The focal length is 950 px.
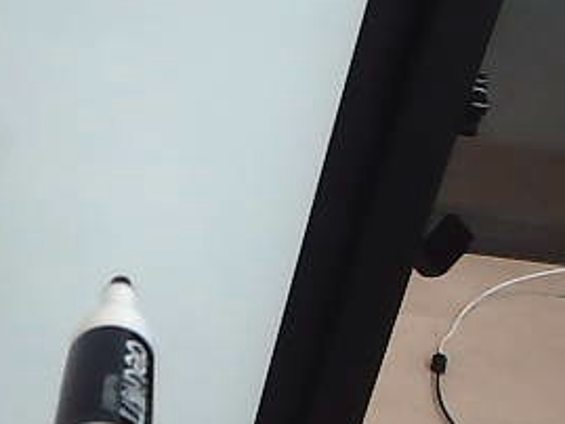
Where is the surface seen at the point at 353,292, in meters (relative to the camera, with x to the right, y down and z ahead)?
(0.024, 0.028, 0.337)

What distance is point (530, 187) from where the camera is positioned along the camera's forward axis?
7.369 feet

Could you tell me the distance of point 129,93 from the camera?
0.302 meters

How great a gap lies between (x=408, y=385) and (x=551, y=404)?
0.269 m

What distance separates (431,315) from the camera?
6.589ft

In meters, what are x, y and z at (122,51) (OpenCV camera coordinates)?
(-0.050, -0.051, 0.295)

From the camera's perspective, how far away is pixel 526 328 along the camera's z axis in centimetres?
205.2

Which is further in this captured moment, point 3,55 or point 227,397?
point 227,397

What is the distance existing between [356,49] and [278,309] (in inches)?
3.95

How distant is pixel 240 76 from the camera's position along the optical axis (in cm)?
30.6

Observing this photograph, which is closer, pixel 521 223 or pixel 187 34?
pixel 187 34

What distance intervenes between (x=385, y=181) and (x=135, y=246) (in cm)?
8.7

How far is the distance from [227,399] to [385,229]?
0.310 ft

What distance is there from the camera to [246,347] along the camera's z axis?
35.7cm

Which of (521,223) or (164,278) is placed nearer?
(164,278)

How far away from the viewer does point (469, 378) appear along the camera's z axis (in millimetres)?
1832

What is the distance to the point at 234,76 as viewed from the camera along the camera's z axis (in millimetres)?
306

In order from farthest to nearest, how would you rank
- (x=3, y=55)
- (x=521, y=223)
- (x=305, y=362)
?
(x=521, y=223), (x=305, y=362), (x=3, y=55)

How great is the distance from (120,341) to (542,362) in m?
1.896

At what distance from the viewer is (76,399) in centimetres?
13.4

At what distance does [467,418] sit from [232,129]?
148.7 cm

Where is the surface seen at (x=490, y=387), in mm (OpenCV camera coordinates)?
(373, 318, 1821)

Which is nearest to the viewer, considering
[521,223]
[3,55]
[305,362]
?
[3,55]
